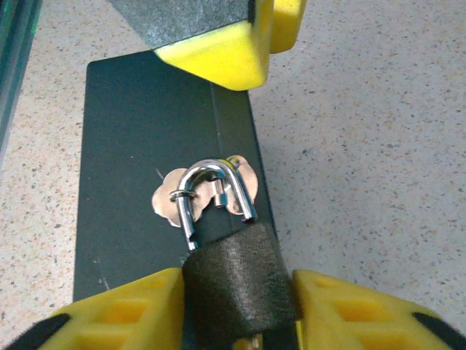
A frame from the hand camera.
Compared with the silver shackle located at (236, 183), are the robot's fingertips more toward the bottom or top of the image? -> bottom
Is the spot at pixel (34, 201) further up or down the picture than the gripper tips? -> up
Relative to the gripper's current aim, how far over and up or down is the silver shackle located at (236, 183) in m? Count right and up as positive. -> -0.001, 0.027
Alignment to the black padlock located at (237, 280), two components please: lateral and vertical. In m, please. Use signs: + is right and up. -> -0.001, 0.009
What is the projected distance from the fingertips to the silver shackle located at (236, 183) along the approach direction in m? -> 0.019
